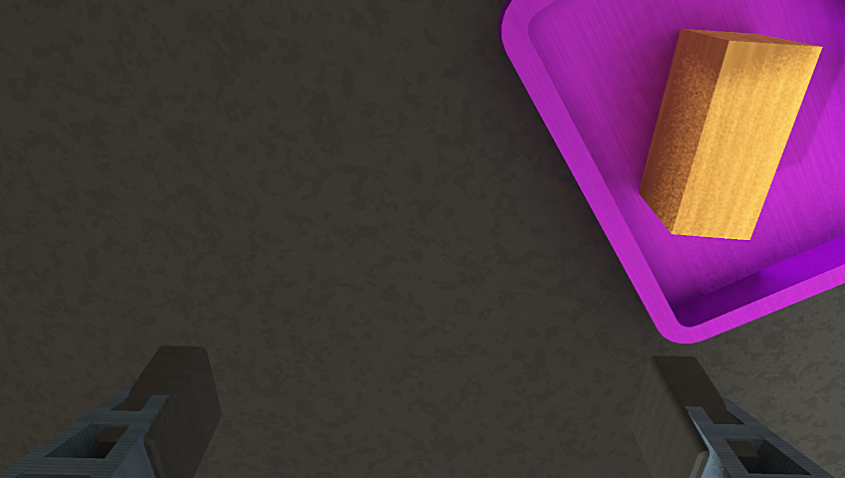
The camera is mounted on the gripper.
Which way should I jog the tool to line it up with the tray at pixel (x=618, y=125), left or right?
[A] right
[B] left
-> A
Which way should I jog the tool to line it up with the spot at pixel (x=157, y=80), left or right?
[A] right
[B] left
-> B
Which way should I jog the tool to line it up with the spot at pixel (x=736, y=50), left or right?
[A] right
[B] left
-> A
Which way should I jog the tool to line it up with the block at pixel (x=723, y=129), left or right?
[A] right
[B] left
-> A
Which way should I jog the tool to line it up with the spot at pixel (x=504, y=379), left or right?
[A] left
[B] right
-> B
How far forward, along the gripper's axis, is the tray at pixel (x=618, y=125) from the tips of the jaws?
[A] 8 centimeters
[B] 11 centimeters
-> B
How much approach distance remains between the fingertips and the block at pixel (x=723, y=129)?
[A] 7 centimeters
[B] 15 centimeters
[C] 4 centimeters
-> A
